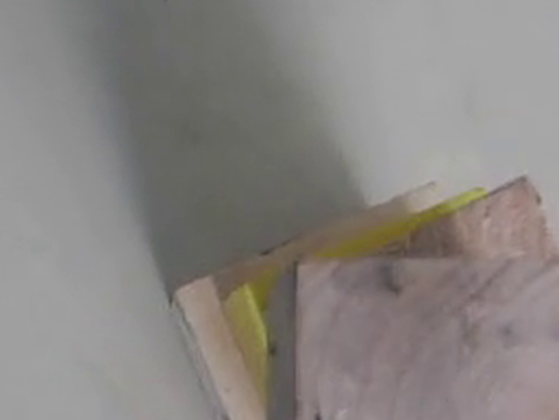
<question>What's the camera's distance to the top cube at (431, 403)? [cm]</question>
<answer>14.2 cm</answer>
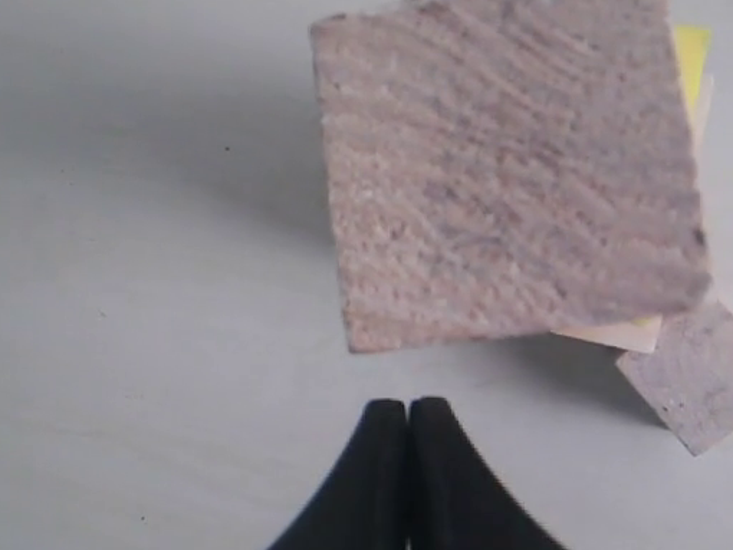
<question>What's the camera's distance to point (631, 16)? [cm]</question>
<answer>9.6 cm</answer>
